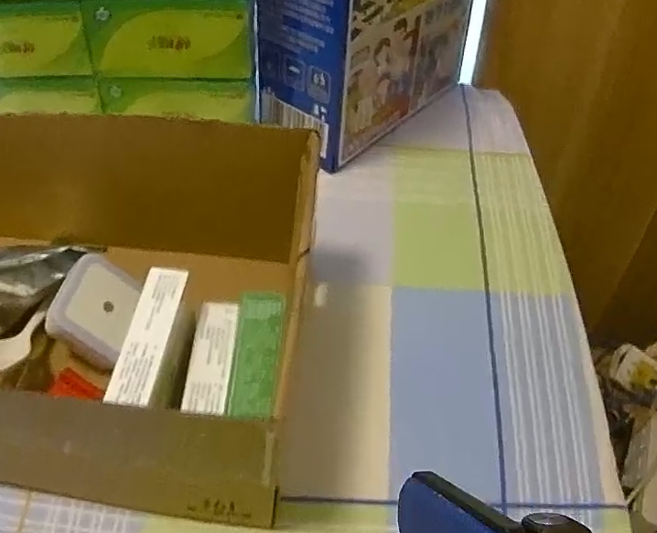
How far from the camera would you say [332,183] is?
59.0 cm

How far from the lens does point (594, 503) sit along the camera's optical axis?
0.408 metres

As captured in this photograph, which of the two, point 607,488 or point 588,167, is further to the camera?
point 588,167

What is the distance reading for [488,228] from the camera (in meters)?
0.569

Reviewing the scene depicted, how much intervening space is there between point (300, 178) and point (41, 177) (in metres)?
0.191

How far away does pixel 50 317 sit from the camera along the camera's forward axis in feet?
1.331

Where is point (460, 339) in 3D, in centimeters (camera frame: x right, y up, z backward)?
(9.7, -5.1, -48.9)

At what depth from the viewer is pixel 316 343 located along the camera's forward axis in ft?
1.563

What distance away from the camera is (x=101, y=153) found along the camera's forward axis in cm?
44.6

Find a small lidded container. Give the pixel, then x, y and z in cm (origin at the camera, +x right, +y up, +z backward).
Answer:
[98,309], at (-14.8, -2.7, -42.6)

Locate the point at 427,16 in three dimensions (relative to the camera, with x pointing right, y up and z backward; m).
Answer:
(0.097, 0.223, -0.588)

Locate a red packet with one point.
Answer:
(78,385)

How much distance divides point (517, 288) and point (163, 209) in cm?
27.7

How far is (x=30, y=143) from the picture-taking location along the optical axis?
0.441 m

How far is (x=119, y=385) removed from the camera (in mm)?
355

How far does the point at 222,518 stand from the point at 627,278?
771 millimetres

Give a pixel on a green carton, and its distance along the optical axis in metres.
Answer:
[256, 353], 0.397 metres

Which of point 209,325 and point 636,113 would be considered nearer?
point 209,325

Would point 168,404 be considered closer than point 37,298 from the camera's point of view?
Yes

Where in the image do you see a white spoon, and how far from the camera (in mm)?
(5,357), 395 mm

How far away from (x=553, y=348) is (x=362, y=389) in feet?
0.496

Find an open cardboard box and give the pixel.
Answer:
(32,440)
